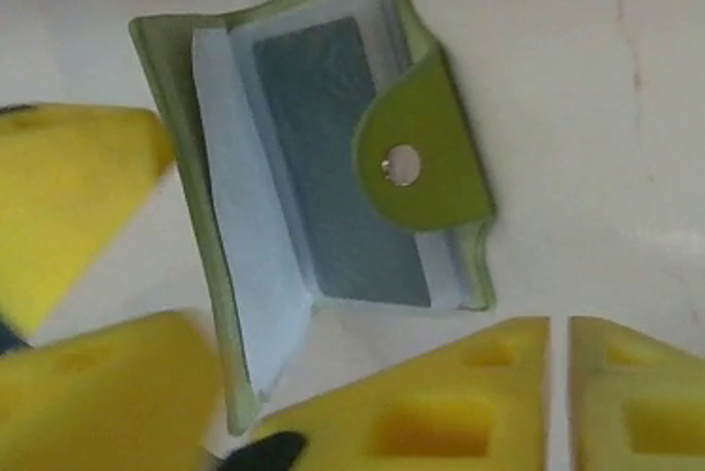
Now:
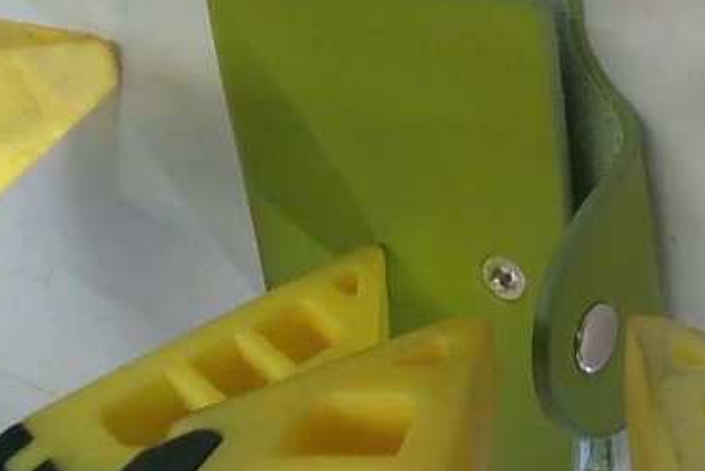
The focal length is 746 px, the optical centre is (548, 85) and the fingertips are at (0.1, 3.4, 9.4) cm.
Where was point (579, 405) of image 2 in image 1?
[399, 206]
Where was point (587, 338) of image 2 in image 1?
[395, 165]
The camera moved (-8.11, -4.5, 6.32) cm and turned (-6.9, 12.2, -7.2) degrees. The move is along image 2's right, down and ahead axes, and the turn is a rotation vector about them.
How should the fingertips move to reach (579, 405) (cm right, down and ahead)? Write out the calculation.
In image 1: (399, 206)
Lens distortion: small
With the camera's turn undone = (399, 206) rotated by (6.9, -12.2, 7.2) degrees = (217, 89)
Shift in x = 217 − 579 = -362 px
Pixels from centre = 217 − 548 = -331 px
Depth = (focal length × move right − pixels from centre × move ahead) / shift = (746 × (-8.11) − (-331) × 6.32) / (-362) = (-6050.06 − (-2091.92)) / (-362) = -3958.14 / (-362) = 10.9 cm
Right of the camera = (x − centre x) × depth / focal length = (579 − 548) × 10.9 / 746 = 0.5 cm
Down from the camera = (y − centre y) × depth / focal length = (405 − 85) × 10.9 / 746 = 4.7 cm
Offset = (right, down, depth) − fingertips = (0.5, 4.7, 10.9) − (0.1, 3.4, 9.4) = (0.4, 1.3, 1.5) cm
Is that point where the fingertips would close? no
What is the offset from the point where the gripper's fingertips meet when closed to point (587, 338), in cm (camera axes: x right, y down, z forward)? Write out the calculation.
In image 1: (395, 165)
Lens distortion: small
With the camera's turn undone = (395, 165) rotated by (6.9, -12.2, 7.2) degrees = (217, 46)
Shift in x = 217 − 587 = -370 px
Pixels from centre = 217 − 548 = -331 px
Depth = (focal length × move right − pixels from centre × move ahead) / shift = (746 × (-8.11) − (-331) × 6.32) / (-370) = (-6050.06 − (-2091.92)) / (-370) = -3958.14 / (-370) = 10.7 cm
Right of the camera = (x − centre x) × depth / focal length = (587 − 548) × 10.7 / 746 = 0.6 cm
Down from the camera = (y − centre y) × depth / focal length = (338 − 85) × 10.7 / 746 = 3.6 cm
Offset = (right, down, depth) − fingertips = (0.6, 3.6, 10.7) − (0.1, 3.4, 9.4) = (0.5, 0.2, 1.3) cm
Is that point where the fingertips would close? maybe
